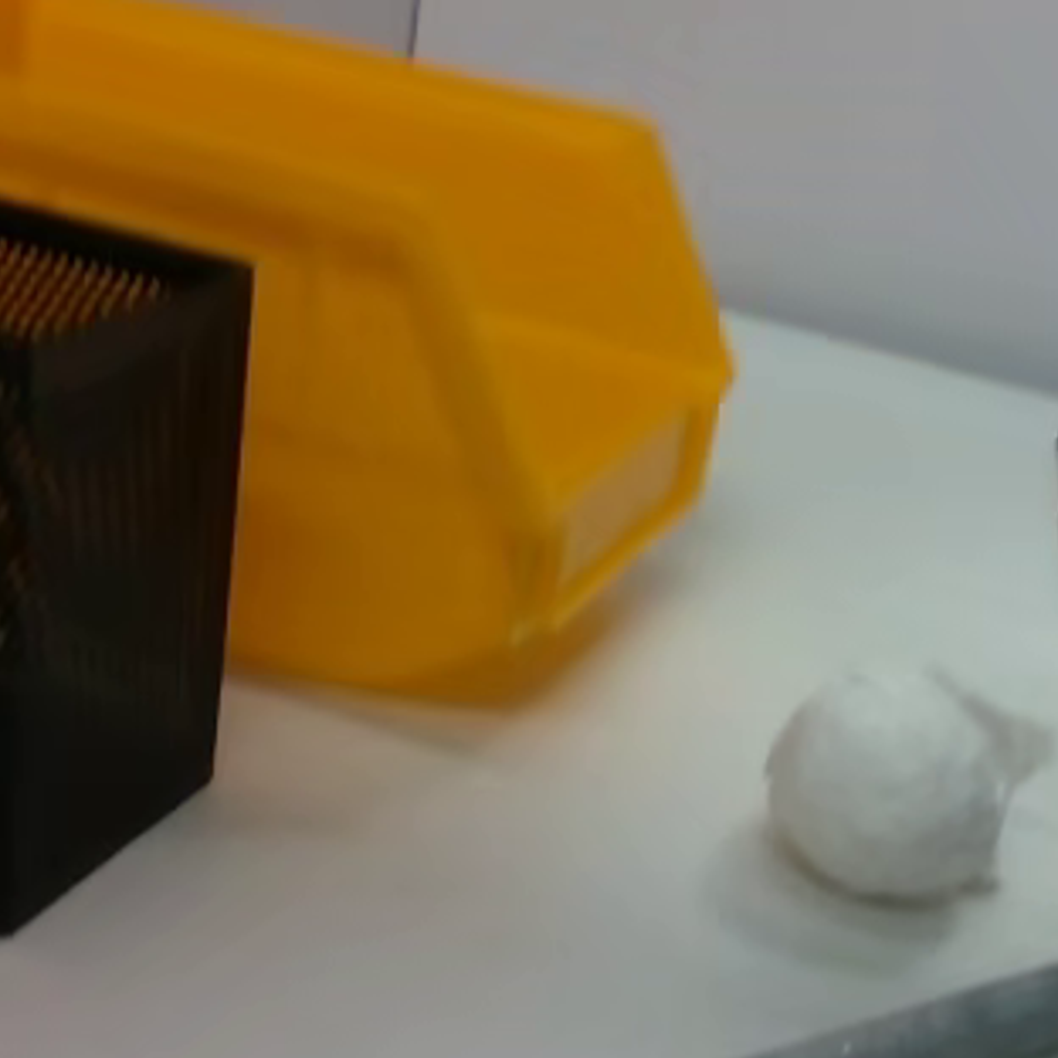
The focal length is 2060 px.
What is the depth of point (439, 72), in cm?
54.0
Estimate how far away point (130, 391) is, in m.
0.350
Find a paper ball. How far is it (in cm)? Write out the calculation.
Pixel: (893, 785)
Opposite edges: (786, 726), (1001, 833)
Apparent span = √((1001 − 786)² + (833 − 726)²) = 240 px
Physical span ≈ 4.9 cm
Distance = focal length × physical span ÷ apparent span = 2060 × 4.9 ÷ 240 = 42.1 cm
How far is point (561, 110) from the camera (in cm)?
53.3
